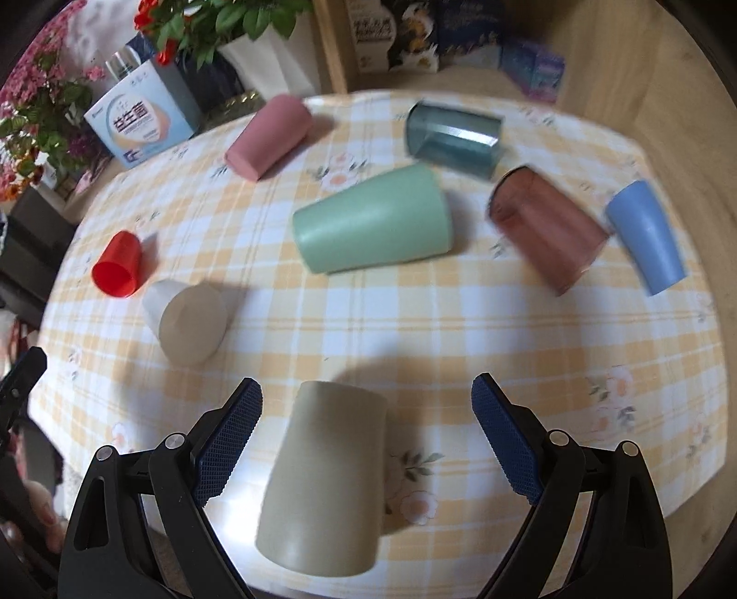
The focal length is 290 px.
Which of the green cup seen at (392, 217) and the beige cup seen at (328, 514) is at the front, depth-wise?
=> The nearer one is the beige cup.
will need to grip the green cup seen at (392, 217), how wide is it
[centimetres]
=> About 6.0 centimetres, judging by the image.
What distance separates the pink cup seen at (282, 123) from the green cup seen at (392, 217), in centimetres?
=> roughly 20.8 centimetres
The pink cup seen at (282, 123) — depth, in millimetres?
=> The pink cup seen at (282, 123) sits about 266 millimetres away.
